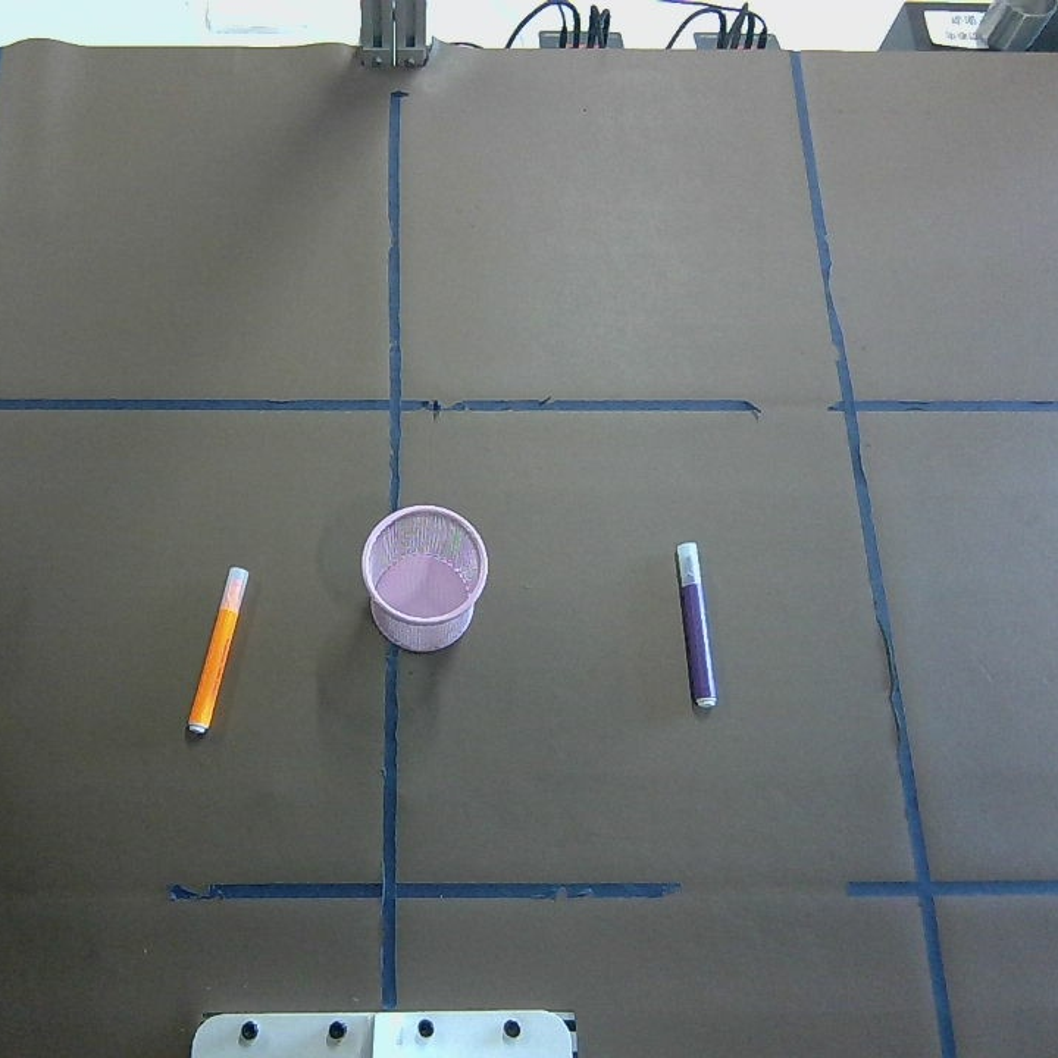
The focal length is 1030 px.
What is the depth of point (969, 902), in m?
0.760
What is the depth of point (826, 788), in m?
0.788
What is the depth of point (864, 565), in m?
0.850
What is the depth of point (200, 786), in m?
0.783
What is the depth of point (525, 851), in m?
0.767
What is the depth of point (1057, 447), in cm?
89.1
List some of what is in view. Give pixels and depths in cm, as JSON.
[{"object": "aluminium frame post", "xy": [394, 33], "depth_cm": 98.9}]
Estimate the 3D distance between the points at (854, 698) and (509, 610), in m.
0.281
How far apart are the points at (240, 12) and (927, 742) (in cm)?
104.4
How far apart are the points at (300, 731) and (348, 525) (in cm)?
17.5
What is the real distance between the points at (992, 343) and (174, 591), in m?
0.757
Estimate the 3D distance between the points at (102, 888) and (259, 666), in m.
0.198
